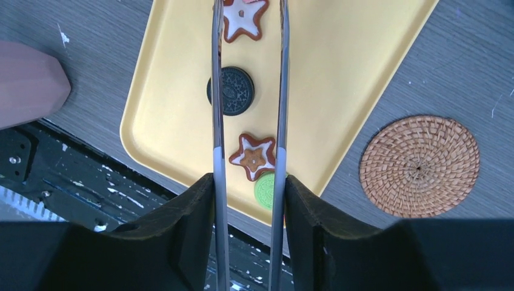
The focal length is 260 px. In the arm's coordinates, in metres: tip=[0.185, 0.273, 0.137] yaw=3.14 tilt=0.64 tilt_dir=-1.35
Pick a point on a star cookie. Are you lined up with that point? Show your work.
Star cookie: pixel (254, 157)
Where the gripper would land, going straight down: (269, 138)
Gap right in the image: about -0.015 m
Gap up in the image: about -0.019 m
Image right, in the arm's axes = (cos(yaw), sin(yaw)) = (cos(3.14), sin(3.14)) = (-1.000, 0.002)
Image up, in the arm's axes = (-sin(yaw), cos(yaw)) = (-0.002, -1.000)
Move = gap right * image right + gap up * image up = -0.015 * (-1.000, 0.002) + (-0.019) * (-0.002, -1.000) = (0.015, 0.019) m
Goal = tip + move = (0.185, 0.273) + (0.015, 0.019) = (0.200, 0.292) m
Length of the move = sqrt(0.015^2 + 0.019^2) = 0.024 m
Lined up (within 0.02 m)? 0.024 >= 0.02, so no
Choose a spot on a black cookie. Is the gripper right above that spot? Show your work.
Black cookie: pixel (238, 93)
Where the gripper would land, going straight down: (269, 138)
Gap right in the image: about -0.030 m
Gap up in the image: about 0.043 m
Image right, in the arm's axes = (cos(yaw), sin(yaw)) = (cos(3.14), sin(3.14)) = (-1.000, 0.002)
Image up, in the arm's axes = (-sin(yaw), cos(yaw)) = (-0.002, -1.000)
Move = gap right * image right + gap up * image up = -0.030 * (-1.000, 0.002) + 0.043 * (-0.002, -1.000) = (0.030, -0.043) m
Goal = tip + move = (0.185, 0.273) + (0.030, -0.043) = (0.215, 0.230) m
Length of the move = sqrt(0.030^2 + (-0.043)^2) = 0.052 m
Lined up (within 0.02 m)? 0.052 >= 0.02, so no
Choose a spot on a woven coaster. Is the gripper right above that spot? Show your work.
Woven coaster: pixel (420, 162)
Where the gripper would land, going straight down: (269, 138)
Gap right in the image: about 0.144 m
Gap up in the image: about -0.020 m
Image right, in the arm's axes = (cos(yaw), sin(yaw)) = (cos(3.14), sin(3.14)) = (-1.000, 0.002)
Image up, in the arm's axes = (-sin(yaw), cos(yaw)) = (-0.002, -1.000)
Move = gap right * image right + gap up * image up = 0.144 * (-1.000, 0.002) + (-0.020) * (-0.002, -1.000) = (-0.144, 0.020) m
Goal = tip + move = (0.185, 0.273) + (-0.144, 0.020) = (0.041, 0.293) m
Length of the move = sqrt((-0.144)^2 + 0.020^2) = 0.145 m
Lined up (within 0.02 m)? 0.145 >= 0.02, so no
